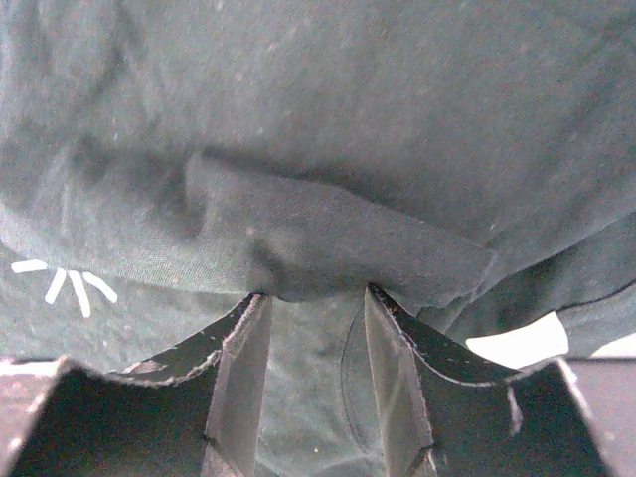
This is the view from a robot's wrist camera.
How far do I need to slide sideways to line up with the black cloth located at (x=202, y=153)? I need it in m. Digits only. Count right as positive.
-0.043
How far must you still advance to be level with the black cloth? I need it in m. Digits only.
0.038
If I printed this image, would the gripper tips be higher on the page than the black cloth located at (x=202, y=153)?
no
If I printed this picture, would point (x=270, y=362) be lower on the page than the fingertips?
yes
